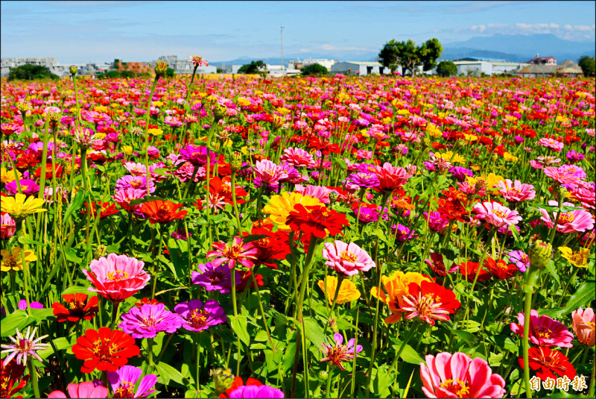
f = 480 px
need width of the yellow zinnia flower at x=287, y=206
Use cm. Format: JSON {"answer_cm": 7.1}
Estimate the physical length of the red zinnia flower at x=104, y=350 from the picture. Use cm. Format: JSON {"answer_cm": 7.8}
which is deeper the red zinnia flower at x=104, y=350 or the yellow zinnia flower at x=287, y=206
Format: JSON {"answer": "yellow zinnia flower"}
